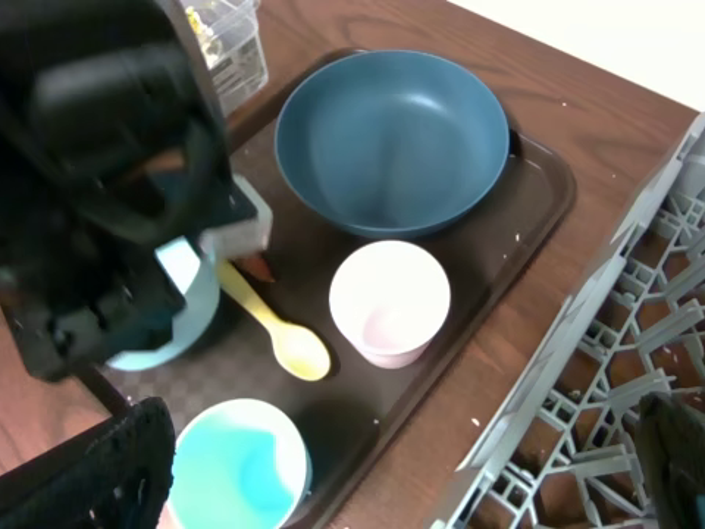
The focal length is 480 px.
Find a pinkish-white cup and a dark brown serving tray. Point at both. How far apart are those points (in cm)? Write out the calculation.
Pinkish-white cup: at (391, 293), depth ≈ 34.8 cm
Dark brown serving tray: at (348, 410), depth ≈ 35.2 cm
Offset in the image plane ≈ 9.3 cm
Depth offset = 35.2 − 34.8 = 0.4 cm
Straight-line distance = √(offset in the image plane² + depth offset²) = √(9.3² + 0.4²) = 9.3 cm
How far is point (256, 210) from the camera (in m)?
0.26
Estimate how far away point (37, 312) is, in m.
0.21
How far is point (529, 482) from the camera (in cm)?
31.6
